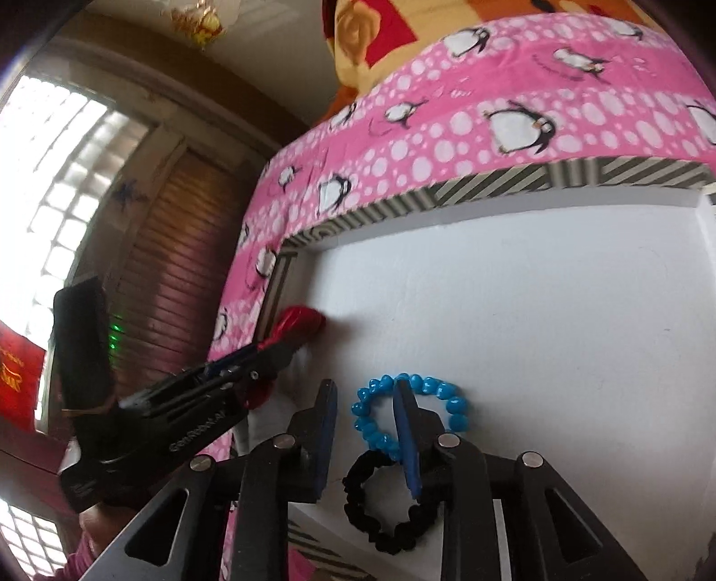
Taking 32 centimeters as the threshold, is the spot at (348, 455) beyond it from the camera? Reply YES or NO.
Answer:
NO
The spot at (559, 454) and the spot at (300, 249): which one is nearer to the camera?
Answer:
spot at (559, 454)
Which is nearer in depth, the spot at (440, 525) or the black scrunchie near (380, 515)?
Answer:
spot at (440, 525)
